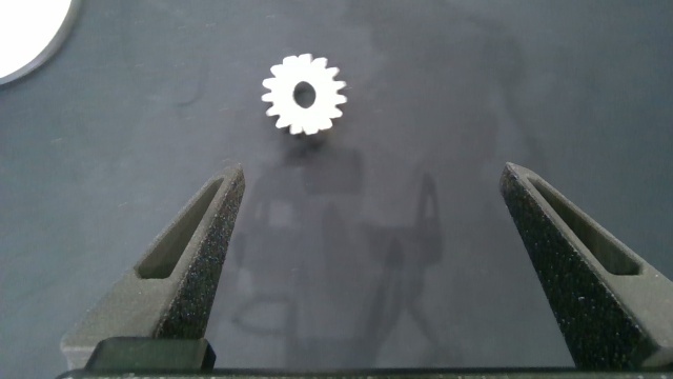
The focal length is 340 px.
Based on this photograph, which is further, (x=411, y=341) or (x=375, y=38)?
(x=411, y=341)

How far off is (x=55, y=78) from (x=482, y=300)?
0.296 meters

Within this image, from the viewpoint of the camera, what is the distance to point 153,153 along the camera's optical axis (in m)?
0.203

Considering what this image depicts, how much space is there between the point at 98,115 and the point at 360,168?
0.158 metres

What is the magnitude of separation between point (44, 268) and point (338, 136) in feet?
0.641

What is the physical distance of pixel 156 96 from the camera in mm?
200

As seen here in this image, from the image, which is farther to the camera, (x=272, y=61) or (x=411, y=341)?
(x=411, y=341)

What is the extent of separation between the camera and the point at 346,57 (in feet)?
0.672

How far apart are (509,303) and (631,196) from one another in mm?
110

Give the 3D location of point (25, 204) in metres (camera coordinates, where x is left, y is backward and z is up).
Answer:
(0.187, -0.201, -0.009)

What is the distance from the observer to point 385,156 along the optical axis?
0.698 feet

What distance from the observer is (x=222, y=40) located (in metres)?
0.199

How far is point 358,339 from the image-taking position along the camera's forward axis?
0.225 meters

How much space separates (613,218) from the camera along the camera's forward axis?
22.9cm

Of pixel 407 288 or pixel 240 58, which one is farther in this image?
pixel 407 288

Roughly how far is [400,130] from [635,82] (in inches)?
6.24

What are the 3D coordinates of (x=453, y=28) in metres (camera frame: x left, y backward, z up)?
(-0.069, -0.208, 0.098)

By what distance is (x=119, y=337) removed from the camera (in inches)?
2.45

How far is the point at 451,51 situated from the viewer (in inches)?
8.22

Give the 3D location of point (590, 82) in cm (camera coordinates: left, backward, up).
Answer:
(-16.1, -21.8, 6.9)

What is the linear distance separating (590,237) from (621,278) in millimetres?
16
